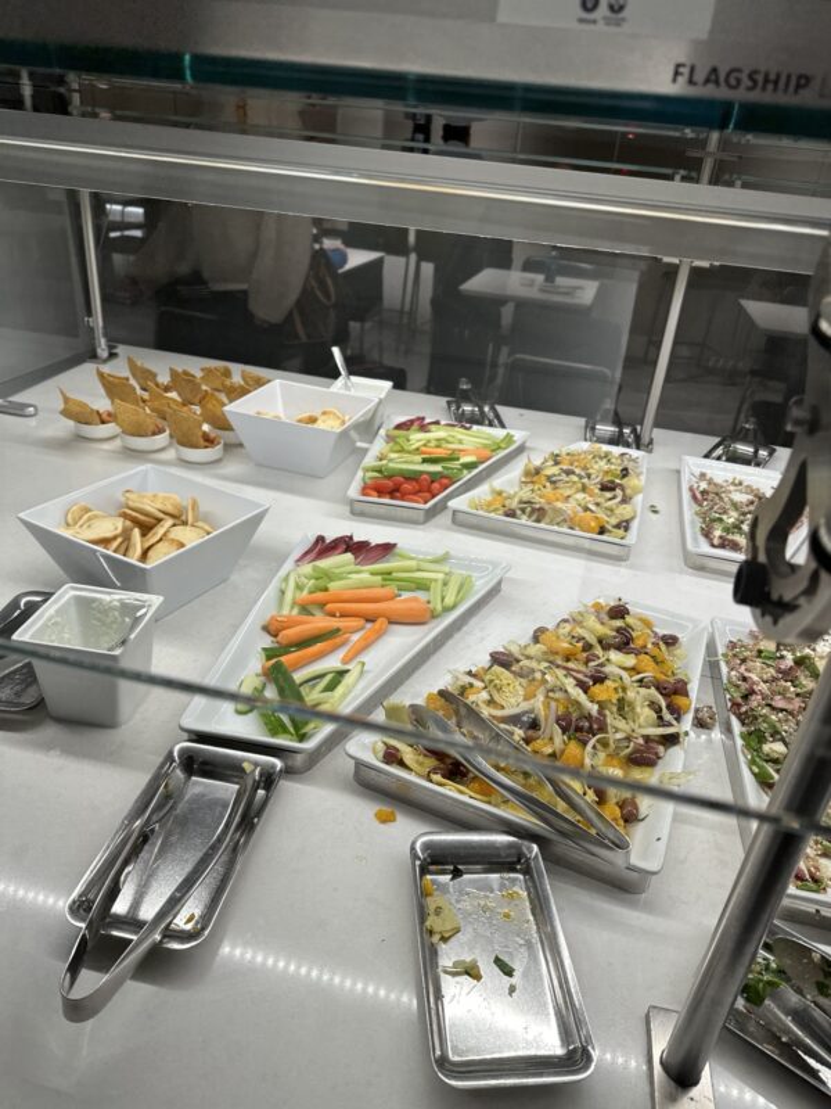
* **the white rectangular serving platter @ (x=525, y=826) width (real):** 32.3cm
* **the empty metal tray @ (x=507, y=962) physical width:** 13.2cm
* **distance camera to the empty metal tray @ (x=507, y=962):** 94.3cm
